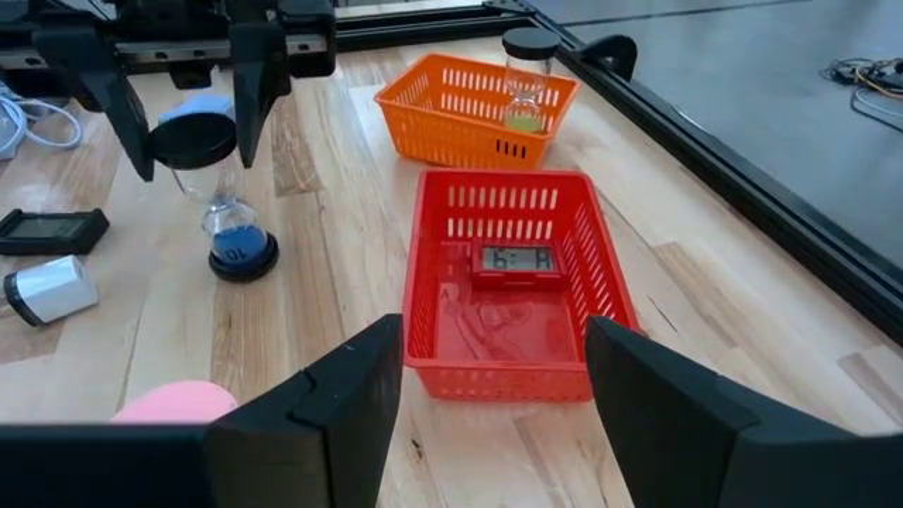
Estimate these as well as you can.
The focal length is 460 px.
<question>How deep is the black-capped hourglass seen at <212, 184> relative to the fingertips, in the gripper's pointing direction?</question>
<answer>0.162m</answer>
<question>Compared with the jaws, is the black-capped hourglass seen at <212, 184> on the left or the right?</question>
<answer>left</answer>
